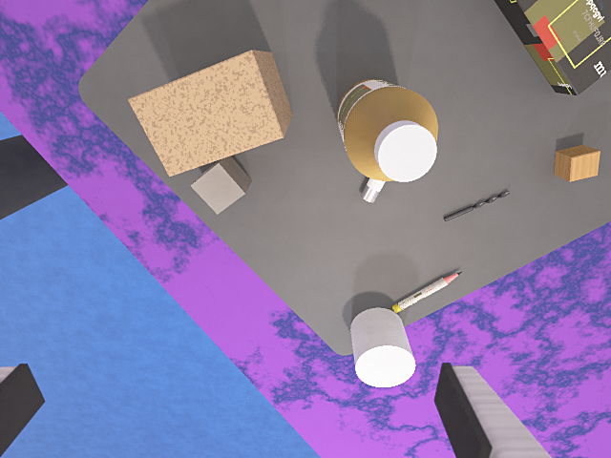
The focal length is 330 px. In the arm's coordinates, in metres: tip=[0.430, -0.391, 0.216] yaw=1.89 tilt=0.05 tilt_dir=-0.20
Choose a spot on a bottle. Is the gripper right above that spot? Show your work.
Bottle: at (388, 131)
Going straight down, the gripper lands at: (294, 147)
Error right in the image ≈ 0.057 m
Error up in the image ≈ 0.039 m
Image right, in the arm's axes = (cos(yaw), sin(yaw)) = (cos(1.89), sin(1.89)) = (-0.314, 0.949)
Image up, in the arm's axes = (-sin(yaw), cos(yaw)) = (-0.949, -0.314)
Move = error right · image right + error up · image up = 0.057 · (-0.314, 0.949) + 0.039 · (-0.949, -0.314) = (-0.055, 0.042) m
Goal = tip + move = (0.430, -0.391) + (-0.055, 0.042) = (0.375, -0.349) m
Length of the move = √((-0.055)² + 0.042²) = 0.069 m
Lined up (within 0.02 m)? 0.069 ≥ 0.02, so no
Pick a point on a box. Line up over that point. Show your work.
Box: at (215, 112)
Going straight down, the gripper lands at: (294, 147)
Error right in the image ≈ -0.042 m
Error up in the image ≈ 0.044 m
Image right, in the arm's axes = (cos(yaw), sin(yaw)) = (cos(1.89), sin(1.89)) = (-0.314, 0.949)
Image up, in the arm's axes = (-sin(yaw), cos(yaw)) = (-0.949, -0.314)
Move = error right · image right + error up · image up = -0.042 · (-0.314, 0.949) + 0.044 · (-0.949, -0.314) = (-0.029, -0.054) m
Goal = tip + move = (0.430, -0.391) + (-0.029, -0.054) = (0.401, -0.445) m
Length of the move = √((-0.029)² + (-0.054)²) = 0.061 m
Lined up before moving (within 0.02 m)? 0.061 ≥ 0.02, so no
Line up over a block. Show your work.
Block: at (221, 184)
Going straight down, the gripper lands at: (294, 147)
Error right in the image ≈ -0.062 m
Error up in the image ≈ -0.025 m
Image right, in the arm's axes = (cos(yaw), sin(yaw)) = (cos(1.89), sin(1.89)) = (-0.314, 0.949)
Image up, in the arm's axes = (-sin(yaw), cos(yaw)) = (-0.949, -0.314)
Move = error right · image right + error up · image up = -0.062 · (-0.314, 0.949) + (-0.025) · (-0.949, -0.314) = (0.043, -0.051) m
Goal = tip + move = (0.430, -0.391) + (0.043, -0.051) = (0.473, -0.442) m
Length of the move = √(0.043² + (-0.051)²) = 0.067 m
Lined up before moving (within 0.02 m)? 0.067 ≥ 0.02, so no
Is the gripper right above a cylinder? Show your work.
Cylinder: at (381, 348)
Going straight down, the gripper lands at: (294, 147)
Error right in the image ≈ 0.088 m
Error up in the image ≈ -0.195 m
Image right, in the arm's axes = (cos(yaw), sin(yaw)) = (cos(1.89), sin(1.89)) = (-0.314, 0.949)
Image up, in the arm's axes = (-sin(yaw), cos(yaw)) = (-0.949, -0.314)
Move = error right · image right + error up · image up = 0.088 · (-0.314, 0.949) + (-0.195) · (-0.949, -0.314) = (0.157, 0.145) m
Goal = tip + move = (0.430, -0.391) + (0.157, 0.145) = (0.587, -0.246) m
Length of the move = √(0.157² + 0.145²) = 0.214 m
Lined up (within 0.02 m)? 0.214 ≥ 0.02, so no
